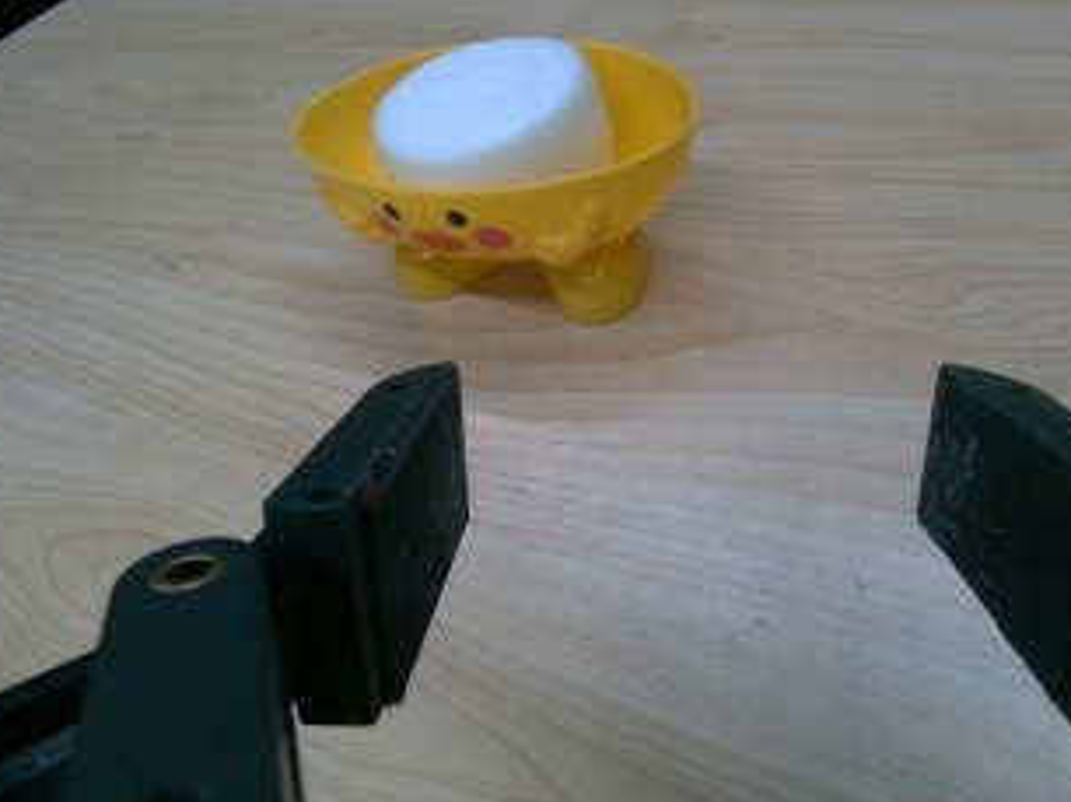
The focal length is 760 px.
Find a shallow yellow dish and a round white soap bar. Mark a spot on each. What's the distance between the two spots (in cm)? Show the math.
Shallow yellow dish: at (565, 222), depth ~ 19.5 cm
Round white soap bar: at (491, 117), depth ~ 19.7 cm
Offset in the image plane ~ 3.4 cm
Depth offset = 19.7 - 19.5 = 0.2 cm
Total distance = sqrt(offset in the image plane**2 + depth offset**2) = sqrt(3.4**2 + 0.2**2) = 3.4 cm
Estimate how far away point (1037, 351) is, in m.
0.196
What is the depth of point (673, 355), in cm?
21.8
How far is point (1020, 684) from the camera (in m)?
0.148
